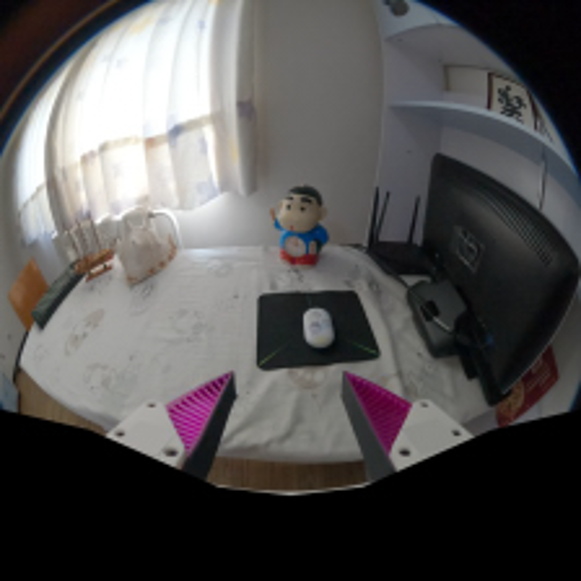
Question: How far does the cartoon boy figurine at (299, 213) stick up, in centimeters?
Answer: I'd say 21.5cm.

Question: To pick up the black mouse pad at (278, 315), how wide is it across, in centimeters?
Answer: Around 25.1cm across.

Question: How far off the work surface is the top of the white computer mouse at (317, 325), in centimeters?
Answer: It reaches 3.0cm.

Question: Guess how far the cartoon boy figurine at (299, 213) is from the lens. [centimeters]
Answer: Approximately 53.9cm.

